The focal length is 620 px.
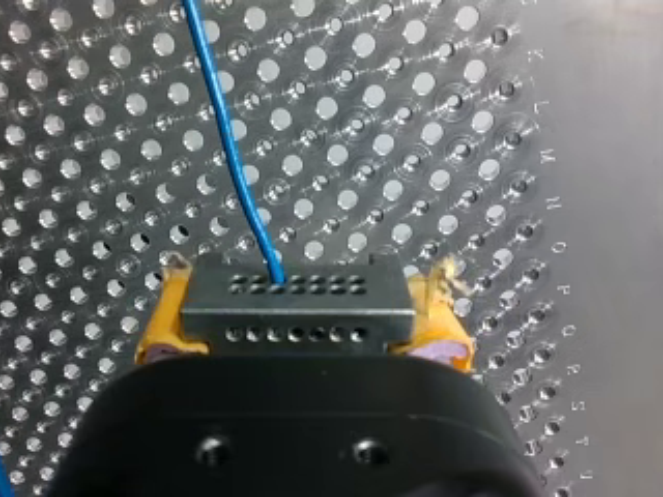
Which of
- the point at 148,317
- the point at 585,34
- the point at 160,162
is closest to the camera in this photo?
the point at 585,34

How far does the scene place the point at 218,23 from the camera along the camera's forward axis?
250 mm

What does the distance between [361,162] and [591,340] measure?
0.130 metres

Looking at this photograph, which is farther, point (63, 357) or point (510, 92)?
point (63, 357)

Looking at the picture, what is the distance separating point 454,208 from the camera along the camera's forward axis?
267 millimetres

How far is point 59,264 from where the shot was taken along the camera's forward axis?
295mm

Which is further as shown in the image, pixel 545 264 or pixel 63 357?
pixel 63 357

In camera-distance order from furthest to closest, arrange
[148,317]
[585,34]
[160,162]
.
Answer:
[148,317] > [160,162] > [585,34]

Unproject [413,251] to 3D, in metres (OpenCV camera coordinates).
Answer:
(0.036, 0.001, 0.276)

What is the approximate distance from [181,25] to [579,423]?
252 millimetres

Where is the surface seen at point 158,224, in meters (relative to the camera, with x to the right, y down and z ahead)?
(-0.080, -0.011, 0.283)

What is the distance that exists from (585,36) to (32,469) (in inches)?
13.76

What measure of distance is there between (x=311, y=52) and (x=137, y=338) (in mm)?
162

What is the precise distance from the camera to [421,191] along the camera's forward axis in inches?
10.48

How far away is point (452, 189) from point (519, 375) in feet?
0.313

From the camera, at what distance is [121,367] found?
31.3cm

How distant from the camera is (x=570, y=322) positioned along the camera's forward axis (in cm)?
28.1

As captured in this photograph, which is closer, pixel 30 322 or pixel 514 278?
pixel 514 278

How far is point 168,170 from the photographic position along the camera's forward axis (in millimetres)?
273

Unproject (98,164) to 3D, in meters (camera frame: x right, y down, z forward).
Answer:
(-0.105, -0.038, 0.275)

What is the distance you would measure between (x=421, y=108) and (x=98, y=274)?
0.169m

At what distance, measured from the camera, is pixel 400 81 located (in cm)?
25.1

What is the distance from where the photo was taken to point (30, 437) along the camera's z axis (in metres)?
0.335
